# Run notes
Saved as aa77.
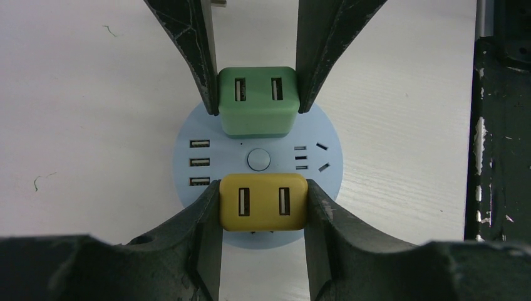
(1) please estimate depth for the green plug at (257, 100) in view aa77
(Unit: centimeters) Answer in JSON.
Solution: {"result_cm": 13}
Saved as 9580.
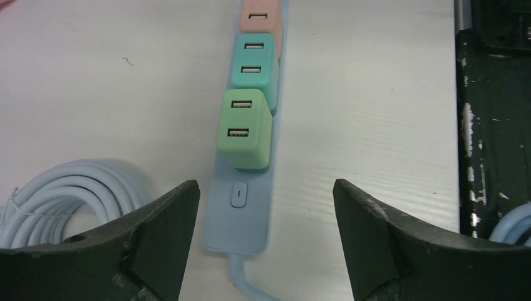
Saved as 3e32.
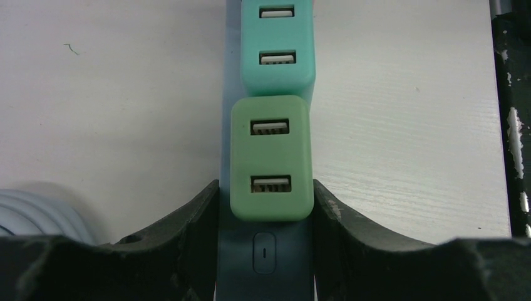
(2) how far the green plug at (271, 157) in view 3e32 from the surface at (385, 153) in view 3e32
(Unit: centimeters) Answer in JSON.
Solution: {"result_cm": 11}
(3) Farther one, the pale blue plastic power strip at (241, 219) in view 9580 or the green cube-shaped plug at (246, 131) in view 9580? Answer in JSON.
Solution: {"result": "pale blue plastic power strip"}
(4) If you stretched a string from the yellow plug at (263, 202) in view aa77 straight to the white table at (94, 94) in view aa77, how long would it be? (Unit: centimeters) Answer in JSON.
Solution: {"result_cm": 19}
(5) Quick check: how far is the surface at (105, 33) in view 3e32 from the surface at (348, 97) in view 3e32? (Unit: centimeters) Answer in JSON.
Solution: {"result_cm": 19}
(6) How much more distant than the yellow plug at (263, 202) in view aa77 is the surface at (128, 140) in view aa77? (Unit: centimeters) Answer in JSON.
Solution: {"result_cm": 10}
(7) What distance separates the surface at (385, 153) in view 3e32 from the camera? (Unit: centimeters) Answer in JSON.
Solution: {"result_cm": 17}
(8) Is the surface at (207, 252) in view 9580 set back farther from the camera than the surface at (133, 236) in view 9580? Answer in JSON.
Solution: {"result": true}
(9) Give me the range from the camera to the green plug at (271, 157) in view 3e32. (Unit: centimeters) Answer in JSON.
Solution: {"result_cm": 9}
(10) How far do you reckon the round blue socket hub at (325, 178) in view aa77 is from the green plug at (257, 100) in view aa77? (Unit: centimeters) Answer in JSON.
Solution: {"result_cm": 7}
